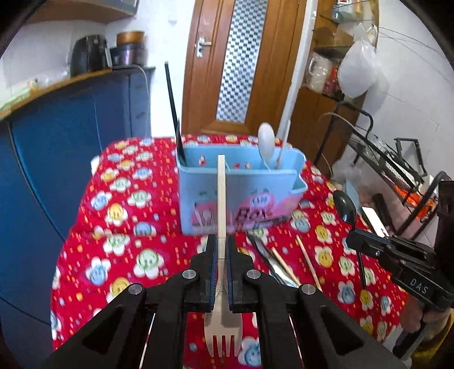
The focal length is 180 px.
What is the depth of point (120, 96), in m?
0.776
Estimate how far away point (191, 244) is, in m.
0.227
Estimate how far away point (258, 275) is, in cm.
7.6
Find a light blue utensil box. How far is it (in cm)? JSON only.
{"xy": [262, 197], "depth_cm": 22.2}
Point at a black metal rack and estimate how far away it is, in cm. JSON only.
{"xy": [371, 156], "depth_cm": 35.9}
